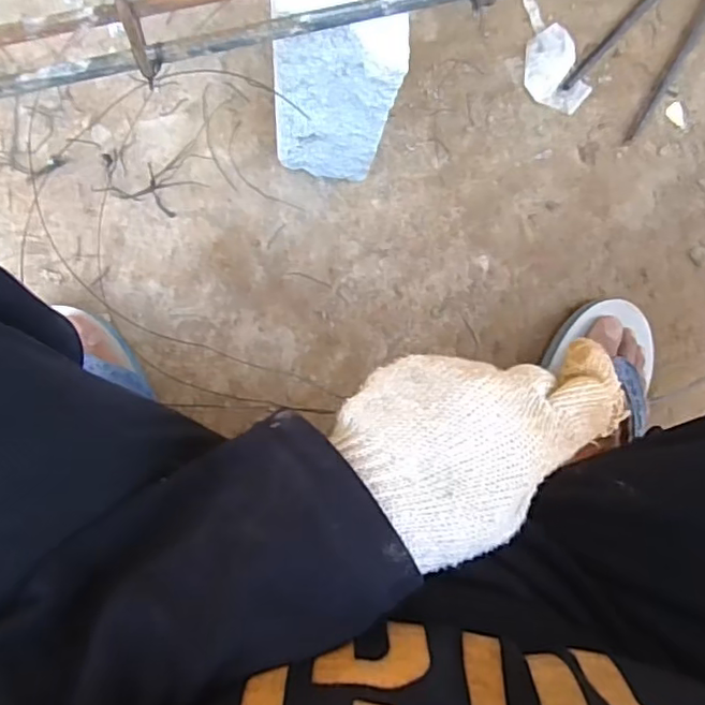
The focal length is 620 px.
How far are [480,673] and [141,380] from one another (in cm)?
35.7

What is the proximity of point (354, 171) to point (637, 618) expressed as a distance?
1.198 feet

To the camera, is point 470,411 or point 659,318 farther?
point 659,318

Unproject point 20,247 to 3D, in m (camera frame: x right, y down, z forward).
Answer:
(-0.278, -0.091, 0.516)

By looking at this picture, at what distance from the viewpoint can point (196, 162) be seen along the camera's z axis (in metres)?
0.518

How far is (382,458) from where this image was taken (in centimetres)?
24.3

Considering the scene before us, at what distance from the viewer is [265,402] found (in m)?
0.542

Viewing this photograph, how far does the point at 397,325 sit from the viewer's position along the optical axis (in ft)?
1.806

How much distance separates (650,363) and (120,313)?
0.469 m

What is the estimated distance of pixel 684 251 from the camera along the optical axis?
22.79 inches

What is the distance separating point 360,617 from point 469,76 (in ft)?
1.564

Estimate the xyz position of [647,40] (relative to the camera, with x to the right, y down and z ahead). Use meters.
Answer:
(0.268, -0.286, 0.551)

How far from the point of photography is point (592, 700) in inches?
8.23

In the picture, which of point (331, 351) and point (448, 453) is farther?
point (331, 351)

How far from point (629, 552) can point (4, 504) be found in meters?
0.296

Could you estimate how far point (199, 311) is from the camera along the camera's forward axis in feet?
1.741

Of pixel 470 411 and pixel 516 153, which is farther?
pixel 516 153

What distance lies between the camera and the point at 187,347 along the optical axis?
534mm

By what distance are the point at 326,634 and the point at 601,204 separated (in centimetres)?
47.5

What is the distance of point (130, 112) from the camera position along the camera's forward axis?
0.508m

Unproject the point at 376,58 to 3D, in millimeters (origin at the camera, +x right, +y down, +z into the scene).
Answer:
(13, -166, 339)
